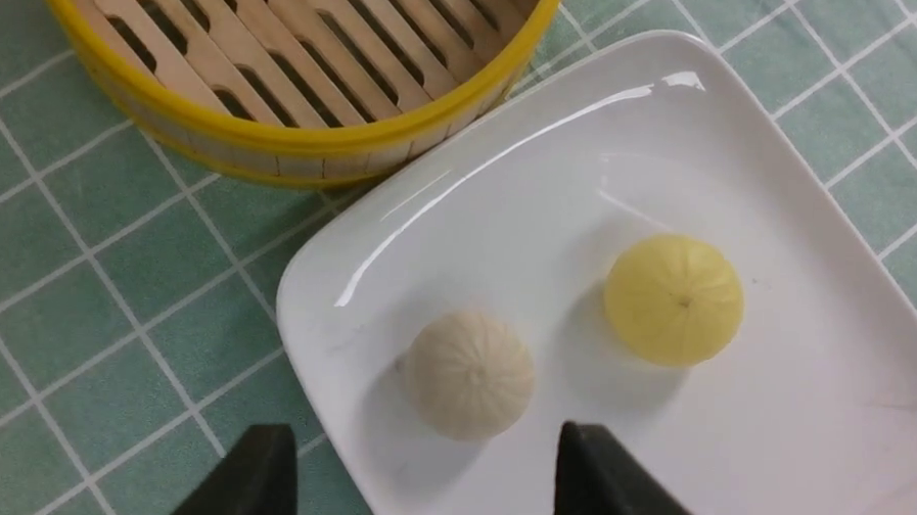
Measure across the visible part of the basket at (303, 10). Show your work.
Physical size: about 18.4 cm
Edge pixels: (63, 27), (546, 27)
Size in the image = 546 - 63 = 483 px
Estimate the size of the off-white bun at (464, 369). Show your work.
Physical size: about 5.0 cm
Edge pixels: (433, 322), (505, 429)
Size in the image = sqrt((505 - 433)^2 + (429 - 322)^2) = 129 px
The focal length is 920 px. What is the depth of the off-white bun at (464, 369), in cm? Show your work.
Depth = focal length * physical size / size in the image = 920 * 5.0 / 129 = 35.7 cm
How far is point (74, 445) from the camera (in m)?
0.38
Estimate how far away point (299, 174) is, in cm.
38.4
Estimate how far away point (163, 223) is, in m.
0.40
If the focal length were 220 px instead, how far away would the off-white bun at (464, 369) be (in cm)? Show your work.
Depth = focal length * physical size / size in the image = 220 * 5.0 / 129 = 8.5 cm
